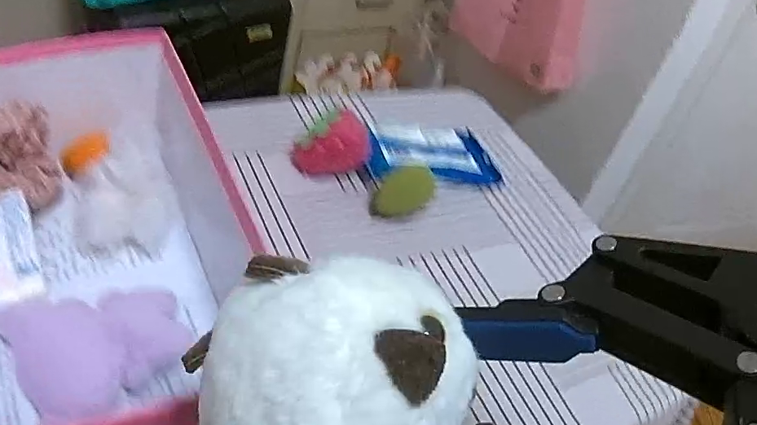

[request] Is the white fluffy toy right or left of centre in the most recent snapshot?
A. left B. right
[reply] A
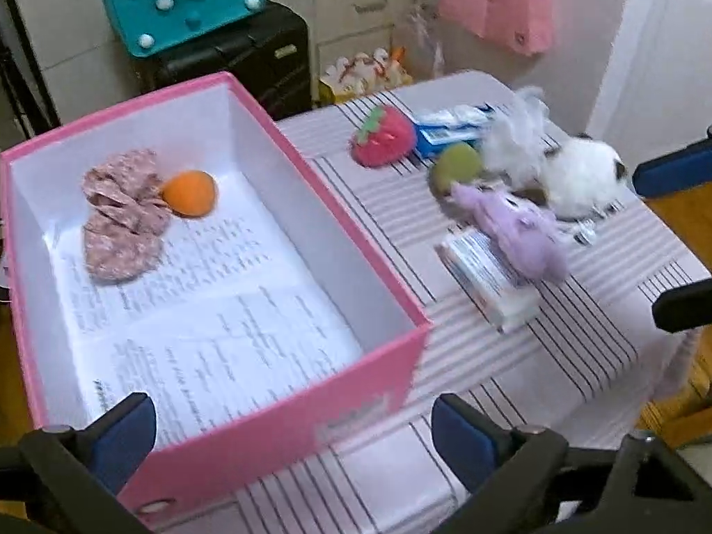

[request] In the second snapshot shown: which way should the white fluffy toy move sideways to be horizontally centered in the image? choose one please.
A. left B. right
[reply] A
